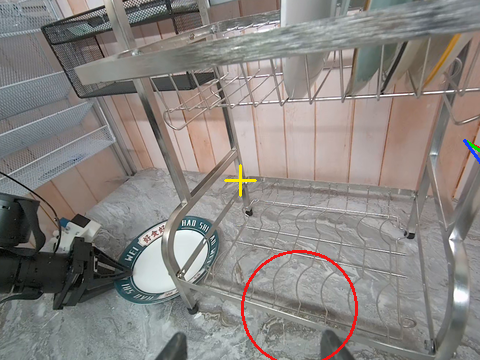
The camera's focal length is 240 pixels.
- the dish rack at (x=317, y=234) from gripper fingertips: 40.0 cm.
